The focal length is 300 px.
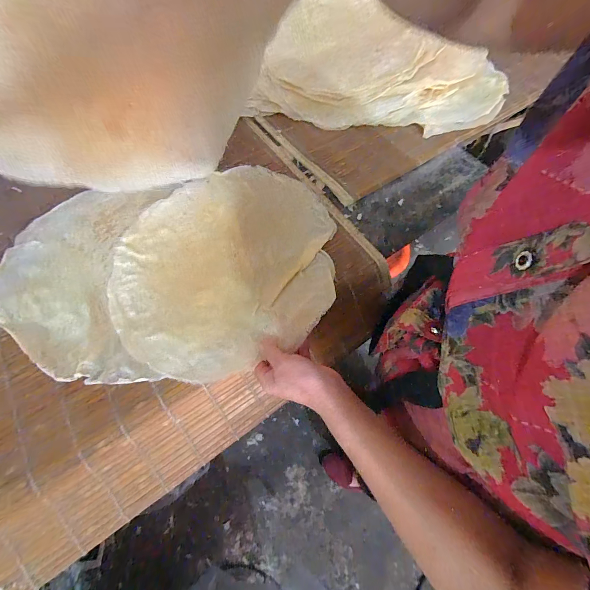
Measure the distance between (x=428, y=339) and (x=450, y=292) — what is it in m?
0.085

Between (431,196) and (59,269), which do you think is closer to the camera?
(59,269)

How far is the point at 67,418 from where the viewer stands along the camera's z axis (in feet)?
1.189

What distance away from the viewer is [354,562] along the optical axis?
0.895 meters

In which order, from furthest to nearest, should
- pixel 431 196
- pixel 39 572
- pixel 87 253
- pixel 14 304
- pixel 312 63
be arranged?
pixel 312 63 > pixel 431 196 > pixel 87 253 > pixel 14 304 > pixel 39 572

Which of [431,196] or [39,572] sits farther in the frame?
[431,196]

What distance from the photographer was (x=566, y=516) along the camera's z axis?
14.1 cm

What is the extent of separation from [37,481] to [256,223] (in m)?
0.421

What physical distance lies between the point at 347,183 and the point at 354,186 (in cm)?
1.3

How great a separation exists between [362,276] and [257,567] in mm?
961

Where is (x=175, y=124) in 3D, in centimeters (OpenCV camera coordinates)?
(-16.1, -22.9, 40.5)

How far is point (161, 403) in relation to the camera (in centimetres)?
37.2

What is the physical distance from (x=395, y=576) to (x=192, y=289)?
3.437 feet

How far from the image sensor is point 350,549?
0.914 metres

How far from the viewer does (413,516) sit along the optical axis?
24.8 cm

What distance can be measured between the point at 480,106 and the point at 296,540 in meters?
1.257

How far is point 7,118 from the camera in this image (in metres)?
0.312

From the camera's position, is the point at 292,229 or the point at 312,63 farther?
the point at 312,63

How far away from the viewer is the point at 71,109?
33.2 centimetres

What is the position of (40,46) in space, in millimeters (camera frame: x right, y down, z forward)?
(-229, -224, 271)

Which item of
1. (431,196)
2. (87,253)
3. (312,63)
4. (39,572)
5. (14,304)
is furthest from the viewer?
(312,63)

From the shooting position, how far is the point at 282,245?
1.567 ft

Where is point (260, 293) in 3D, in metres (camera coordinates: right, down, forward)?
(-0.050, -0.003, 0.438)
